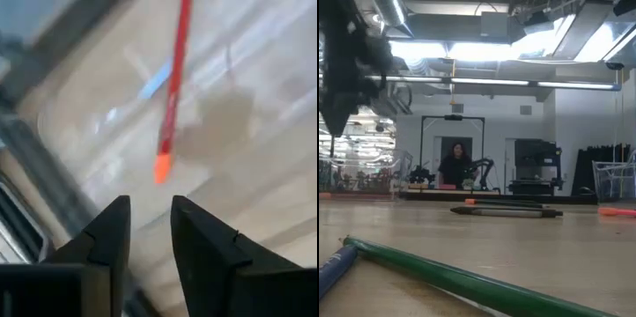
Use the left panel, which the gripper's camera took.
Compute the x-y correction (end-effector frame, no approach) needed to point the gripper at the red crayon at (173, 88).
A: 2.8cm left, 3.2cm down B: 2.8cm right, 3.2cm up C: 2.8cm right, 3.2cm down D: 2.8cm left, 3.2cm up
B
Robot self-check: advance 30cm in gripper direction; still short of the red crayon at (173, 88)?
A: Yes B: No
B
